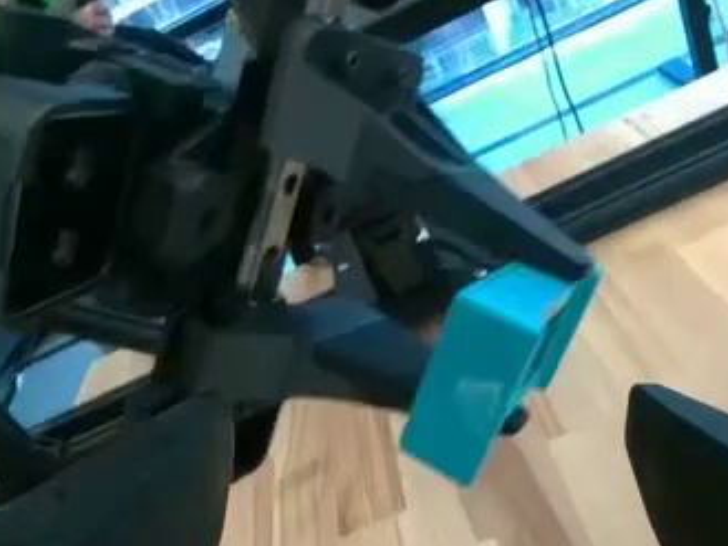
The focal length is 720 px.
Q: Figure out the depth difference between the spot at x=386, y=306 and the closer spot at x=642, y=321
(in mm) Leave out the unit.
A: 115
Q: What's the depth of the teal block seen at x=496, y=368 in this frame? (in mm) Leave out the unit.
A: 125
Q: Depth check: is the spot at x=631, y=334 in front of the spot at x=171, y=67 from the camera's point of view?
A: no
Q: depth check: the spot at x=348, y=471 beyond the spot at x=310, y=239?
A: yes
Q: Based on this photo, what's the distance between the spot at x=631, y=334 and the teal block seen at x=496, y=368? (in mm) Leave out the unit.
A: 346
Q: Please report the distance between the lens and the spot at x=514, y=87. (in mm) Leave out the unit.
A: 3279
